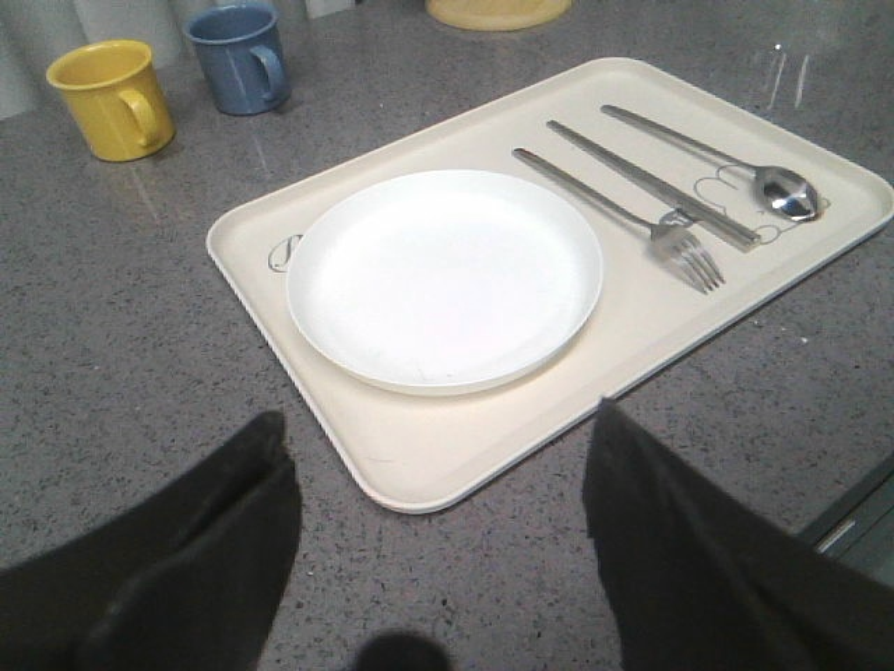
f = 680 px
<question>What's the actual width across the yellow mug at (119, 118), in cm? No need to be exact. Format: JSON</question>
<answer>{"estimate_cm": 7}</answer>
